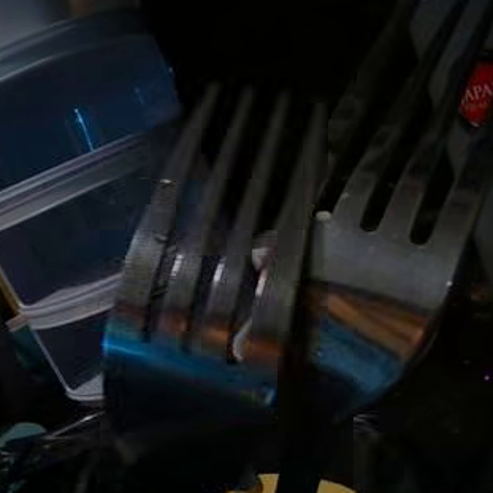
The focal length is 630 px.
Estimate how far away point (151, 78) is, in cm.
58.9
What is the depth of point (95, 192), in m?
0.55
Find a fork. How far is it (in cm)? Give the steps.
Position in the image: (192, 384)
Opposite edges: (105, 366), (271, 407)
Apparent size = √((271 - 105)² + (407 - 366)²) = 171 px
Real size ≈ 2.6 cm
Depth = focal length × real size / apparent size = 630 × 2.6 / 171 = 9.6 cm
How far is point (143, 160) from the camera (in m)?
0.56
